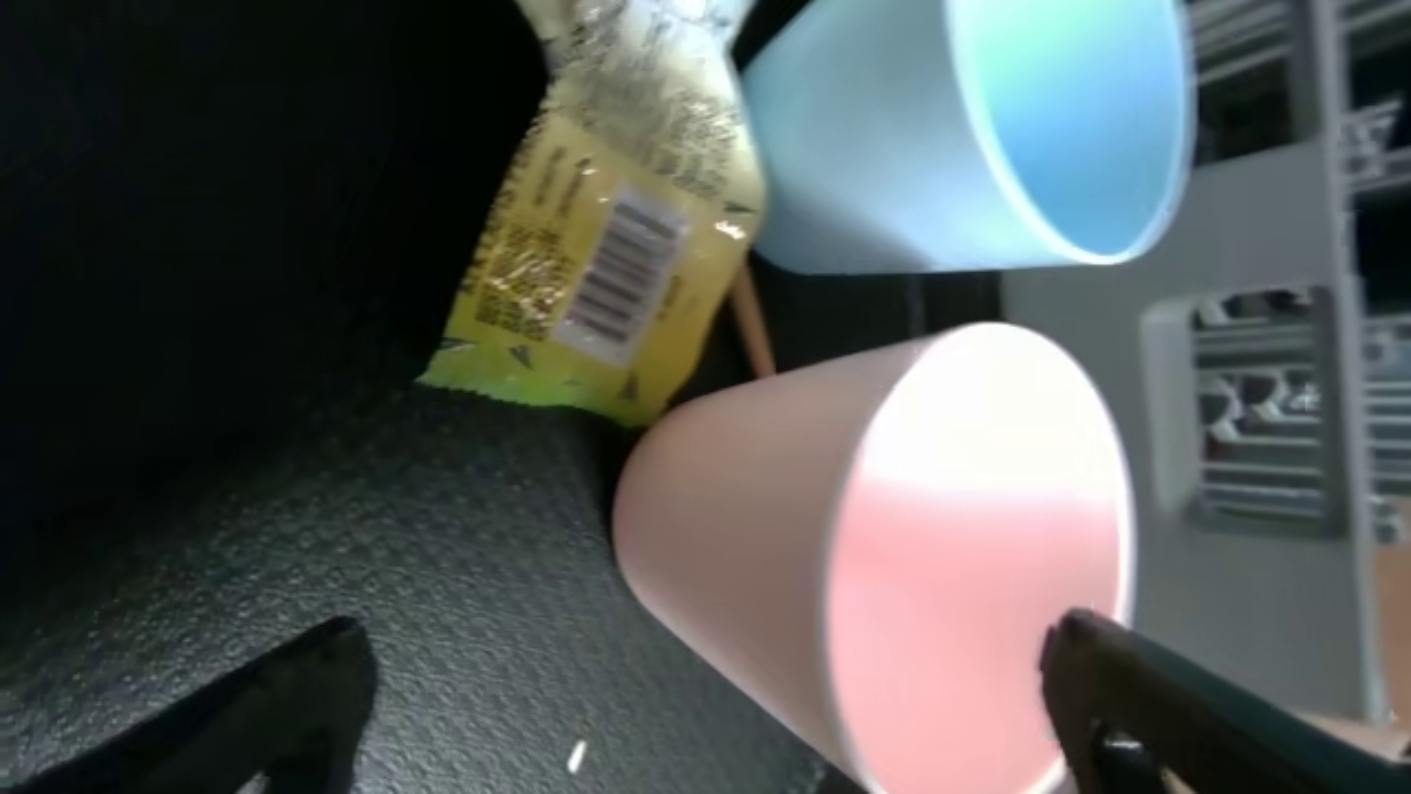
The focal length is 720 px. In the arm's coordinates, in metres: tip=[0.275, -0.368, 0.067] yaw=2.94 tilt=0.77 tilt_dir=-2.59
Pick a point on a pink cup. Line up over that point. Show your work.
Pink cup: at (781, 530)
Where the gripper would land: (514, 564)
Error right in the picture ≈ 0.011 m
Error up in the picture ≈ 0.016 m
Picture right, in the arm's axes = (cos(yaw), sin(yaw)) = (cos(2.94), sin(2.94)) = (-0.980, 0.200)
Picture up, in the arm's axes = (-sin(yaw), cos(yaw)) = (-0.200, -0.980)
Move = error right × picture right + error up × picture up = 0.011 × (-0.980, 0.200) + 0.016 × (-0.200, -0.980) = (-0.014, -0.013) m
New position = tip + move = (0.275, -0.368) + (-0.014, -0.013) = (0.261, -0.381) m
Distance to move = √((-0.014)² + (-0.013)²) = 0.019 m
Lined up before moving (within 0.02 m)? 0.019 < 0.02, so yes
